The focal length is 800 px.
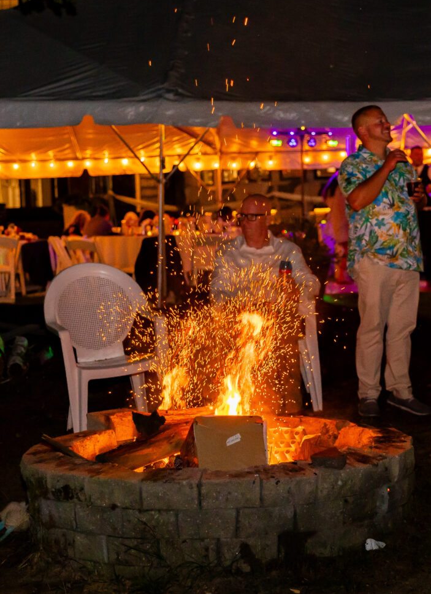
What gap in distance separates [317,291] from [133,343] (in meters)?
2.94

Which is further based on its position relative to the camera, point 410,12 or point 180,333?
point 410,12

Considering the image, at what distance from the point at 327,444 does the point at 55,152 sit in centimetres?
1107

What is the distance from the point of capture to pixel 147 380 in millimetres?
6806

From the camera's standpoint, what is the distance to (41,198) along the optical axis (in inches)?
1062

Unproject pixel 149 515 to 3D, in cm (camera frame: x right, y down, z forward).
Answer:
(-27, 91, 335)

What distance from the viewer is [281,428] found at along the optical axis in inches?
170

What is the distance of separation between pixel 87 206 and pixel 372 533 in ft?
58.4

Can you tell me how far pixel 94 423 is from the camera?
178 inches

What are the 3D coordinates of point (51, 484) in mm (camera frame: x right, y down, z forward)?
(-720, 825, 3514)

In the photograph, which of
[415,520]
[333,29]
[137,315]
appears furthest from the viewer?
[333,29]

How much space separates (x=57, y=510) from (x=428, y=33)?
754cm

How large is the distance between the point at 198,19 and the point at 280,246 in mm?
4264

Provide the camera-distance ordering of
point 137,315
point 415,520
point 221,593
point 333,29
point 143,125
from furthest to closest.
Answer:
point 143,125 → point 333,29 → point 137,315 → point 415,520 → point 221,593

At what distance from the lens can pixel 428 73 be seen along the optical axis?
8.41m

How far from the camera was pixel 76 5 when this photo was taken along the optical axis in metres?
9.98

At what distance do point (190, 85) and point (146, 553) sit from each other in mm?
5864

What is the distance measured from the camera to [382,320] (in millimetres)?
5805

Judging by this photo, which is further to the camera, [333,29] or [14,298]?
[14,298]

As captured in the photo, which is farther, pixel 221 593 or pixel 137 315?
pixel 137 315

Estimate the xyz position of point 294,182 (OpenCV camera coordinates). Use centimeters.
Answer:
(252, -365, 2543)

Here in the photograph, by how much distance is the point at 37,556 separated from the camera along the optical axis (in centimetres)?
356

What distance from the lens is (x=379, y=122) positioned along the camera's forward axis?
18.4 ft
